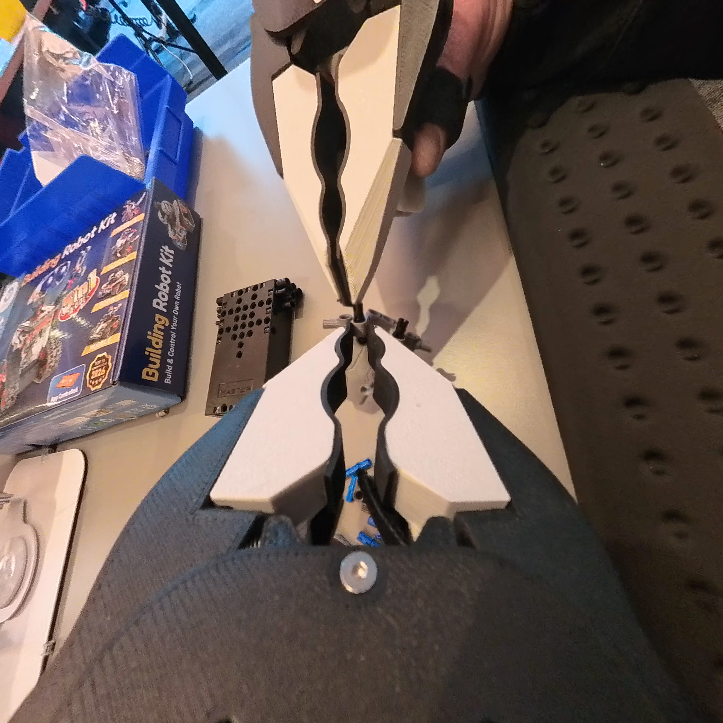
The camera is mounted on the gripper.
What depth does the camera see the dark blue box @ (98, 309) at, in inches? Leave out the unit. 10.8
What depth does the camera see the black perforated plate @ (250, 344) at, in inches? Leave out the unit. 9.1
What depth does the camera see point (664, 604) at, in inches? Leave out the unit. 4.3
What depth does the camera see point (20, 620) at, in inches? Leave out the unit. 11.2
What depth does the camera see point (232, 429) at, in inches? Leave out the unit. 3.2
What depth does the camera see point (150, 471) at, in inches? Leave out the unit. 10.8
